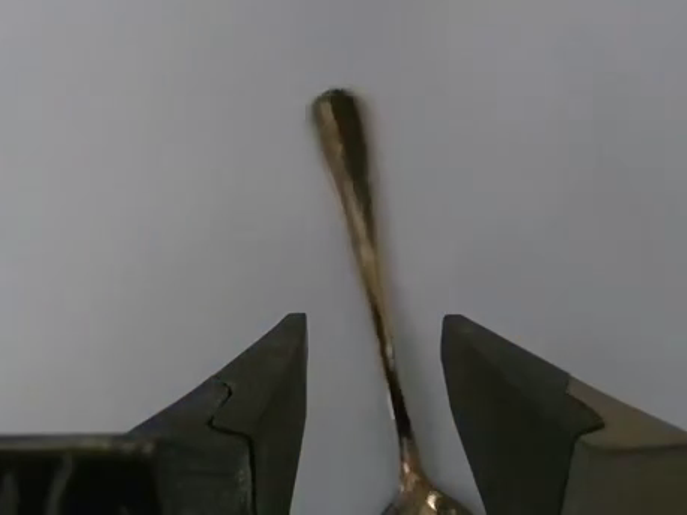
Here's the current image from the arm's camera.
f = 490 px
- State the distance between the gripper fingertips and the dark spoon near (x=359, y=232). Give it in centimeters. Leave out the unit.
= 4.0
